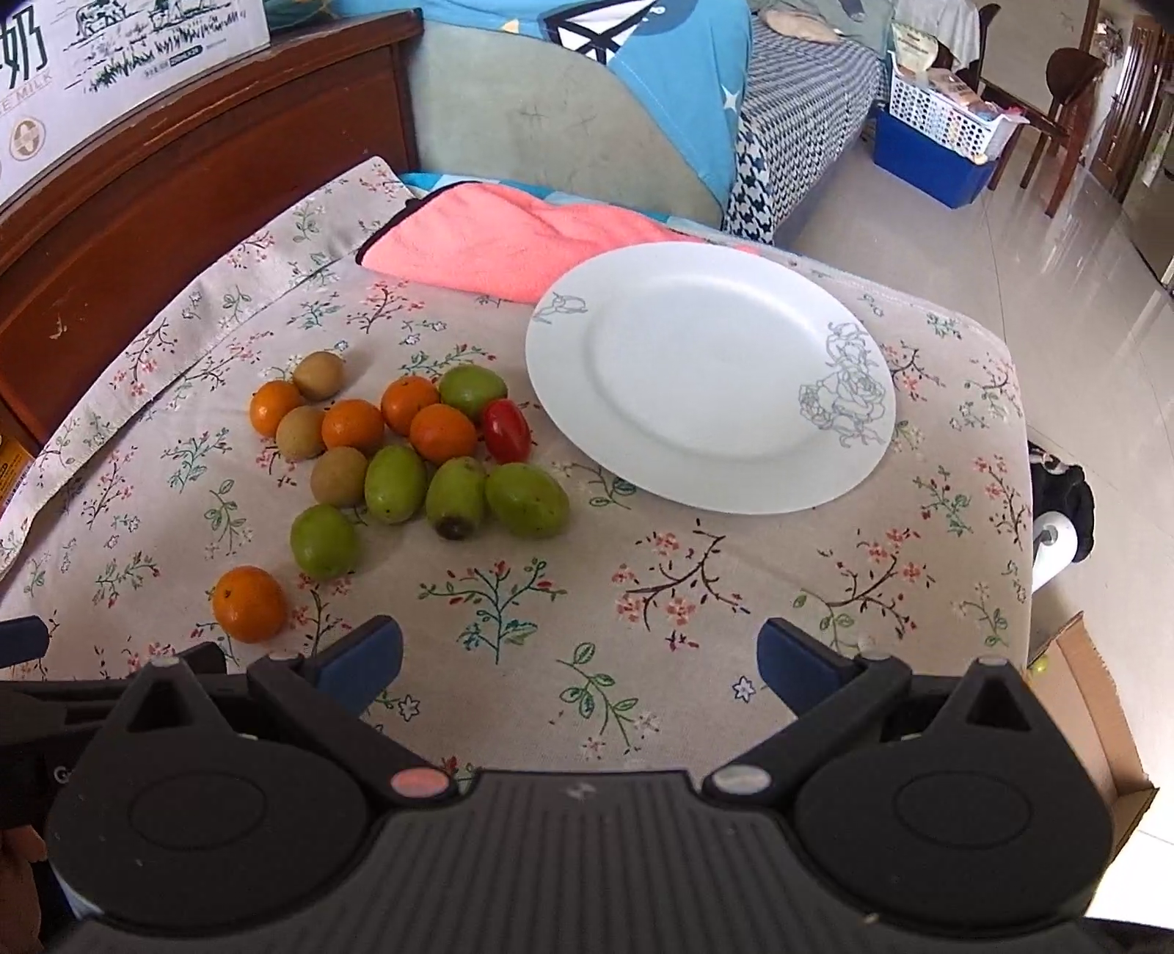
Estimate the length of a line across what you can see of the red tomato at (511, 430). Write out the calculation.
Physical span: about 2.2 cm
Endpoints: (482, 432), (530, 429)
Span in the image = sqrt((530 - 482)^2 + (432 - 429)^2) = 48 px
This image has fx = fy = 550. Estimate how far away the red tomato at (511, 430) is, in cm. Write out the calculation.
Distance = focal length * physical span / span in the image = 550 * 2.2 / 48 = 25.2 cm
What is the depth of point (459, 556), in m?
0.231
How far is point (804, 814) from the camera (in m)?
0.049
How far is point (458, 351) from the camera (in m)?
0.305
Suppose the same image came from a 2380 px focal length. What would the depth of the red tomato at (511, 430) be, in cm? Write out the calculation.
Distance = focal length * physical span / span in the image = 2380 * 2.2 / 48 = 109.1 cm
